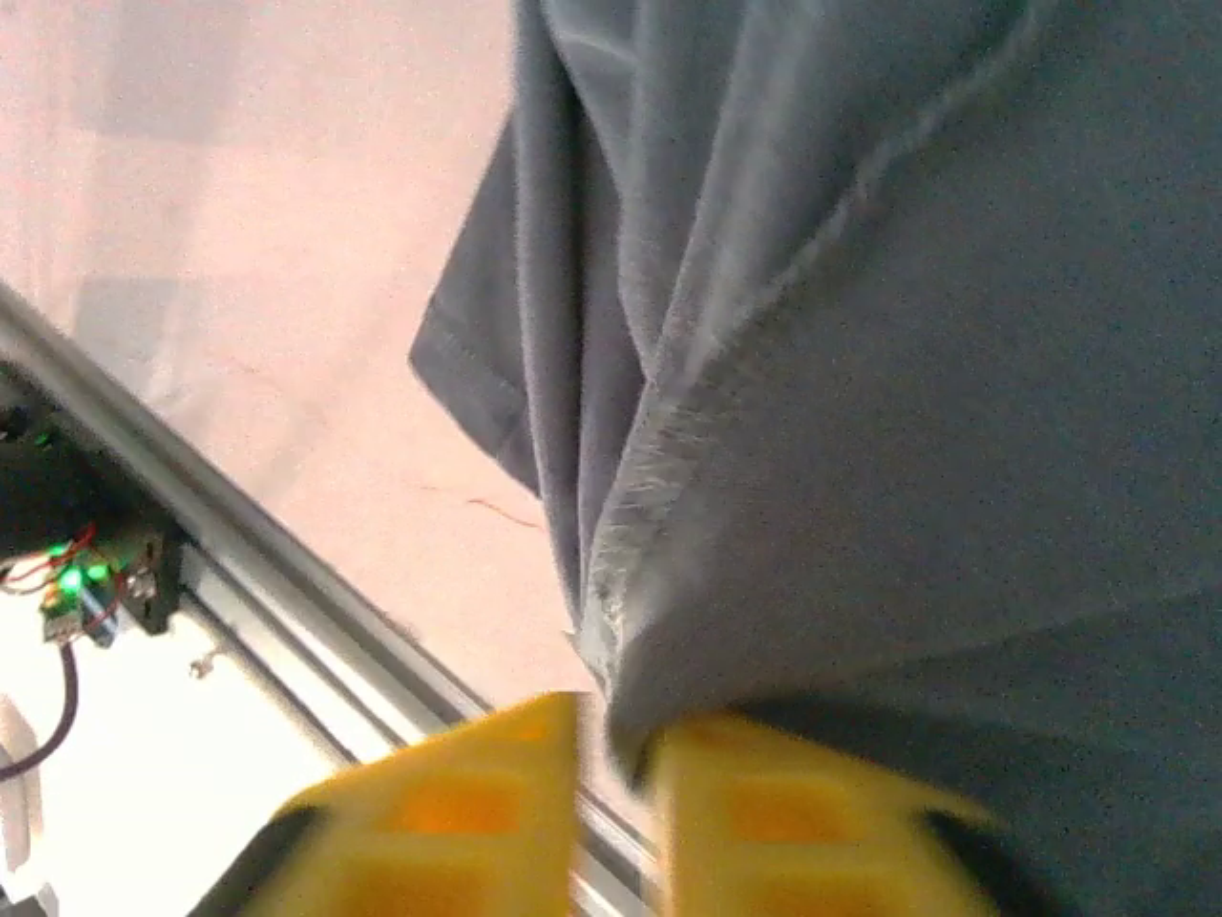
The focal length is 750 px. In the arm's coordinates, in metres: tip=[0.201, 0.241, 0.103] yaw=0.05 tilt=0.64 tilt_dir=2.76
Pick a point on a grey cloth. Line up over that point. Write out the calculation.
Grey cloth: at (825, 306)
Going straight down, the gripper lands at: (841, 540)
Error right in the image: about 0.014 m, ignoring height (the point only appears left of the landing spot because of the viewpoint)
Error up in the image: about 0.051 m
Image right, in the arm's axes = (cos(yaw), sin(yaw)) = (cos(0.05), sin(0.05)) = (0.999, 0.050)
Image up, in the arm's axes = (-sin(yaw), cos(yaw)) = (-0.050, 0.999)
Move = error right * image right + error up * image up = 0.014 * (0.999, 0.050) + 0.051 * (-0.050, 0.999) = (0.011, 0.052) m
New position = tip + move = (0.201, 0.241) + (0.011, 0.052) = (0.212, 0.293) m
Length of the move = sqrt(0.011^2 + 0.052^2) = 0.053 m
Lined up already (within 0.02 m)? 0.053 >= 0.02, so no
